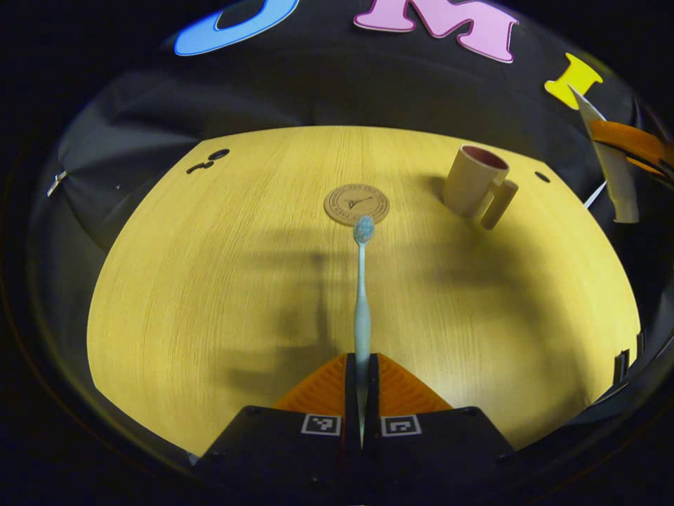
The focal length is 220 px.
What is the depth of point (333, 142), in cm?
42.2
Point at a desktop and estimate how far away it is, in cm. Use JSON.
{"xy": [210, 281], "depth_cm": 21.8}
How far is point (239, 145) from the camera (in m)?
0.404
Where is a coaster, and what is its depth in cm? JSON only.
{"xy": [357, 204], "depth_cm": 30.5}
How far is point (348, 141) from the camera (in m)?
0.428
